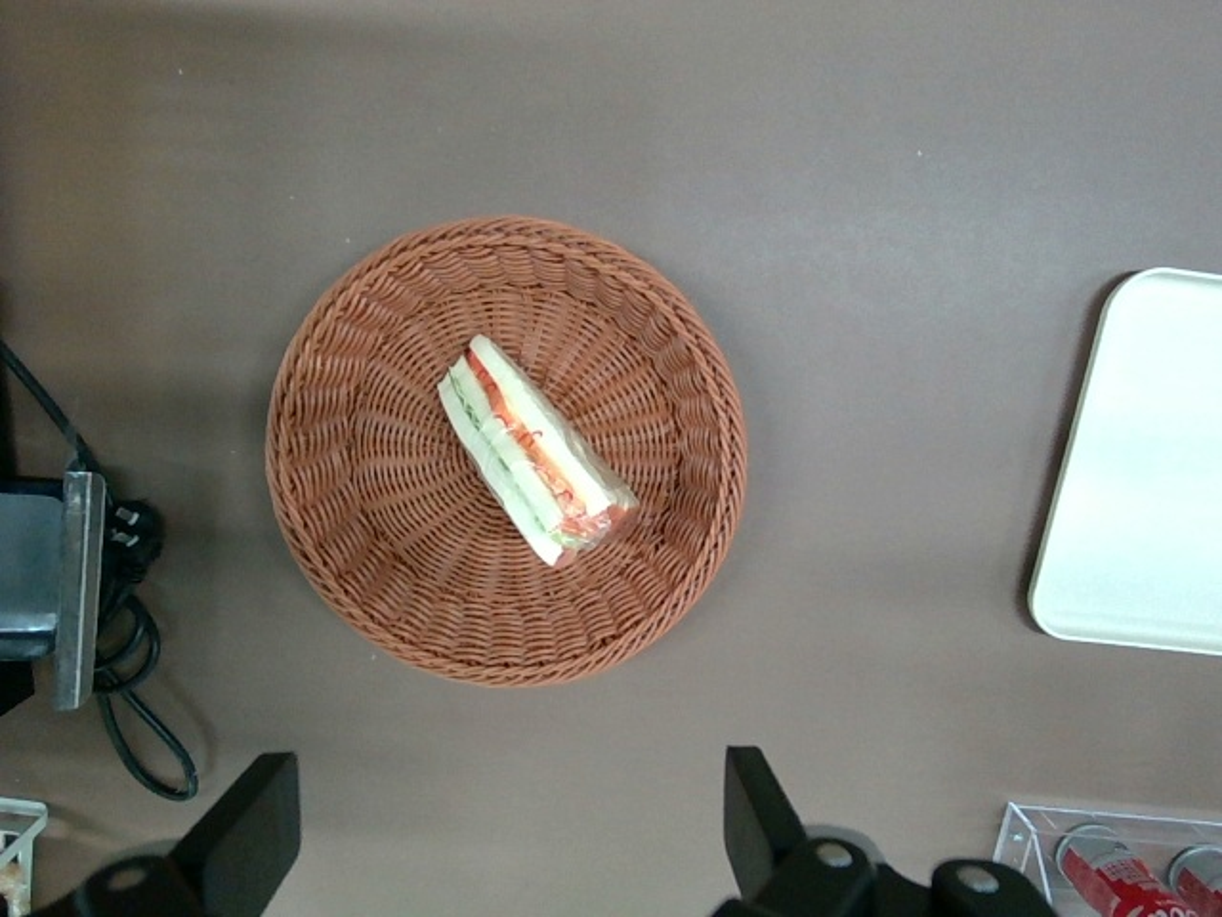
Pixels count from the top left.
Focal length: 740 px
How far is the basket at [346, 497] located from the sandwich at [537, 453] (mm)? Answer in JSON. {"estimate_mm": 159}
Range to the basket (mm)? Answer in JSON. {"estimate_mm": 487}
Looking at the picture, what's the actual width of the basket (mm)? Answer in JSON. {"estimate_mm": 291}
